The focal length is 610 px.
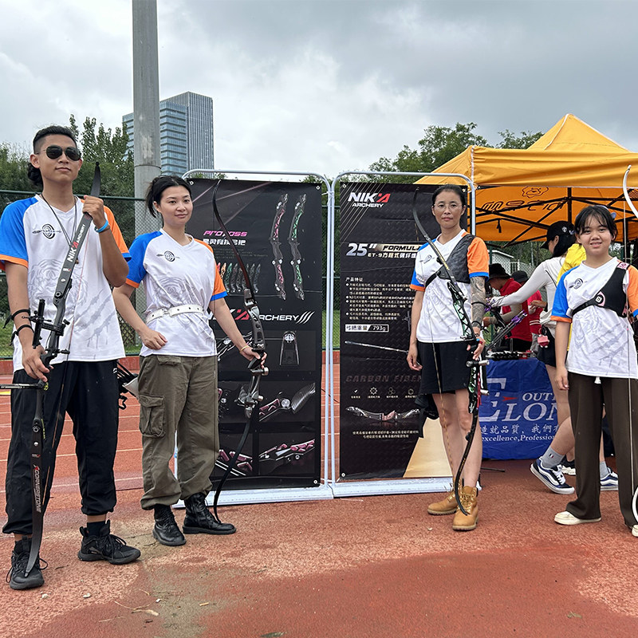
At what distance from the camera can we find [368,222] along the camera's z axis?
463 centimetres

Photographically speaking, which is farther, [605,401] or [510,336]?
[510,336]

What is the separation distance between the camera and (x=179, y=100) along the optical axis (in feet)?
163

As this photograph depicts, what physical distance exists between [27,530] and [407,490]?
2.63m

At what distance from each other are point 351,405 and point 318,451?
0.43m

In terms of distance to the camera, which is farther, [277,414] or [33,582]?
[277,414]

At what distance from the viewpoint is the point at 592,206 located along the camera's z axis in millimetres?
3781

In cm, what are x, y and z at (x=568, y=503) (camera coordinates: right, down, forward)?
(167, 123, 406)

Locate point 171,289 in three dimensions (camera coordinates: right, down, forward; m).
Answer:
(-0.86, -0.17, 3.54)

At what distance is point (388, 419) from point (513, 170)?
2096mm

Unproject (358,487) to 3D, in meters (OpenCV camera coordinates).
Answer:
(0.30, 1.27, 4.56)

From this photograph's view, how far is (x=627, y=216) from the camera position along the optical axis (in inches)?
292

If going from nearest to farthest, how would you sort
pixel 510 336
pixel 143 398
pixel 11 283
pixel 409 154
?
pixel 11 283, pixel 143 398, pixel 510 336, pixel 409 154

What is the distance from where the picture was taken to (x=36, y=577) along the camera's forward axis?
2971mm

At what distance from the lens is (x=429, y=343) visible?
3.94 meters

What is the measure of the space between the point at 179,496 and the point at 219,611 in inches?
38.2

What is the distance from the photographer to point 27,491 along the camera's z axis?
9.71 ft

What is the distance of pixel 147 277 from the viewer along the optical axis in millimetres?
3570

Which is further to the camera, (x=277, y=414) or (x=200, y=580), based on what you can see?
(x=277, y=414)

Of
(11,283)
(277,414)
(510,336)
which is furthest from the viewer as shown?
(510,336)

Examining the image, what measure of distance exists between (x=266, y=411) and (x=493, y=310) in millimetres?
2630

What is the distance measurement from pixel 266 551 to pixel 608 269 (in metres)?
2.68

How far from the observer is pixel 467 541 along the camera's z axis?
11.8 ft
